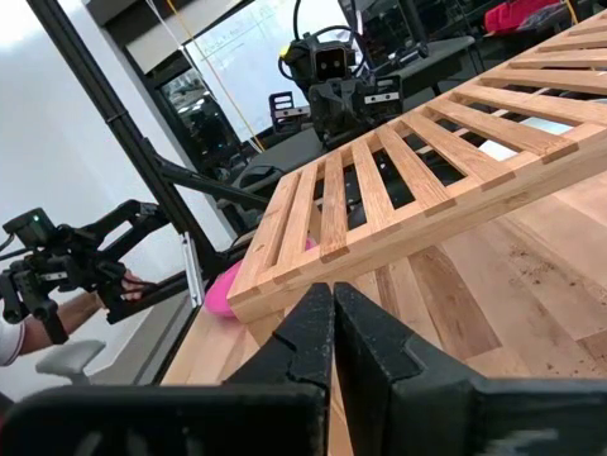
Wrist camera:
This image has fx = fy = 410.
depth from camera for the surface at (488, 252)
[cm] From the lens, the surface at (488, 252) is about 43.7 cm away.
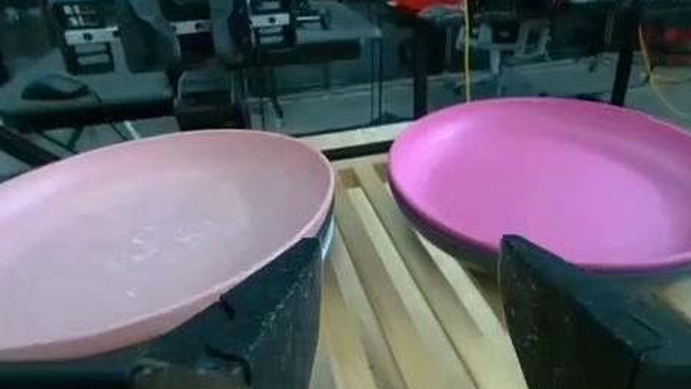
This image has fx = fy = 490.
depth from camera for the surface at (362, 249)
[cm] From the lens, the surface at (362, 249) is about 28.4 cm away.
